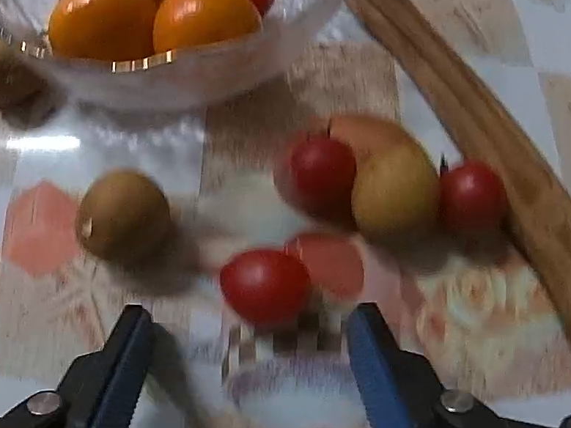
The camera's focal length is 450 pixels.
Relative to the camera, the curved wooden strip sits at a depth of 0.122 m.
The real-world width of the red tomato is close to 0.023 m.
In the real scene, the brown fruit at pixel (122, 216) and the curved wooden strip at pixel (544, 215) are separated by 0.128 m, point to point.
Along the camera's viewing axis, the brown fruit is 0.112 m out.
The red tomato is at a depth of 0.111 m.
